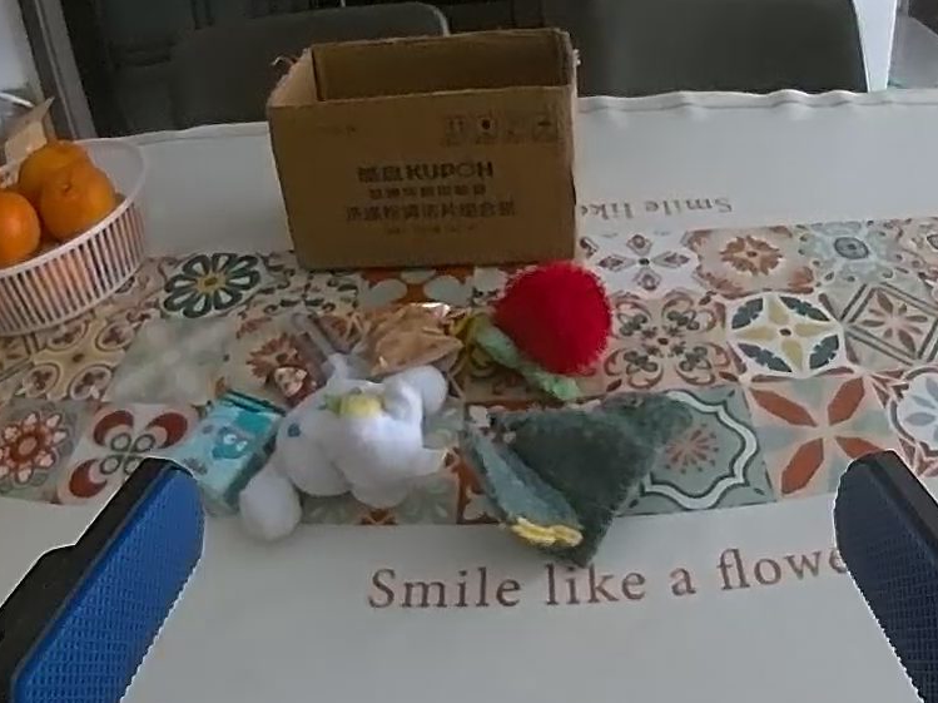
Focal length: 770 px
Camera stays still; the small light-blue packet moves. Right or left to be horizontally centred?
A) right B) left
A

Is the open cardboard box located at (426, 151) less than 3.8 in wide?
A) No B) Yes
A

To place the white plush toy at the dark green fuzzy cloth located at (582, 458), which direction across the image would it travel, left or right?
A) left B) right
B

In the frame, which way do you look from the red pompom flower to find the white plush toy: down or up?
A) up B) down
B

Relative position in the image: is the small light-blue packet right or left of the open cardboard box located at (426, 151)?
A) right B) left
B

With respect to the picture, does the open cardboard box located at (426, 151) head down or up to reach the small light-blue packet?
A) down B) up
A

